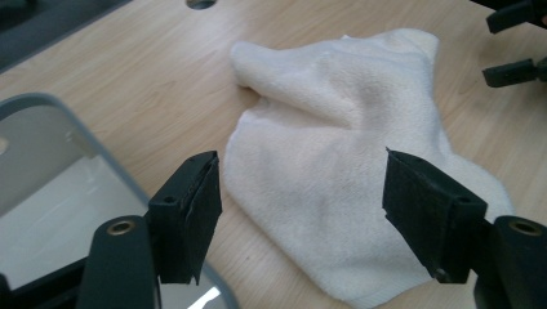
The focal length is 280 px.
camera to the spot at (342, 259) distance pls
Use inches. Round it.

Around 9 in.

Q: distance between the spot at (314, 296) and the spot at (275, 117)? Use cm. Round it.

That's roughly 17 cm.

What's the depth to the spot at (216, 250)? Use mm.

Estimated at 251 mm.

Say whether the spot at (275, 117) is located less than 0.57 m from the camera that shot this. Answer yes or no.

yes

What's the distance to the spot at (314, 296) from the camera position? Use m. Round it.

0.23 m.

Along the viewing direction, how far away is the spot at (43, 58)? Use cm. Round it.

I'd estimate 38 cm.

